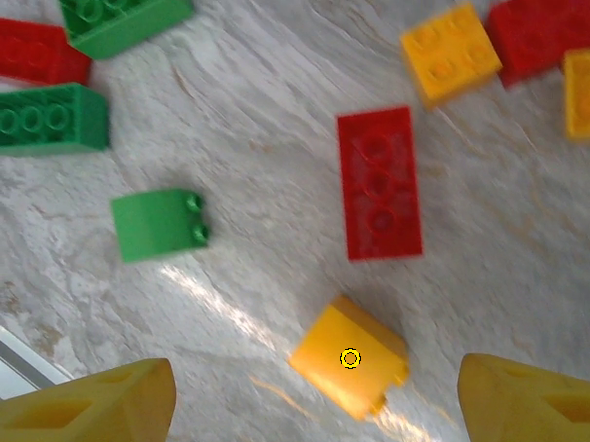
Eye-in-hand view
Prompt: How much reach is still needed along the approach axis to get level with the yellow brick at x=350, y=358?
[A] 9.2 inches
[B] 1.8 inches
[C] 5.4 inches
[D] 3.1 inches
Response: B

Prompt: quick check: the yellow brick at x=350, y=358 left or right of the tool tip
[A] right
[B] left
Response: A

